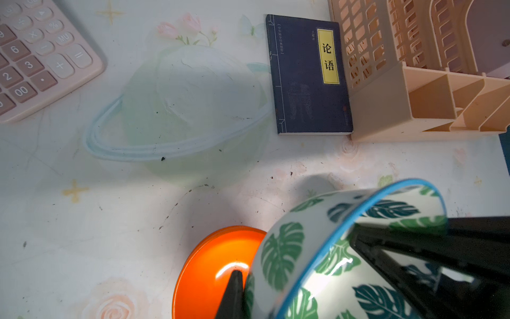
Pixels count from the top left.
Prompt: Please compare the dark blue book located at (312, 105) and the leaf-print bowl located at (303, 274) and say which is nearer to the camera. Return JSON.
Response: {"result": "leaf-print bowl"}

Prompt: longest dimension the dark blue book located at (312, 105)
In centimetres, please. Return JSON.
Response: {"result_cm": 18.5}

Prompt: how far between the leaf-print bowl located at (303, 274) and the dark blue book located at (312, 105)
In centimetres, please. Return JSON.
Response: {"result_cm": 27.2}

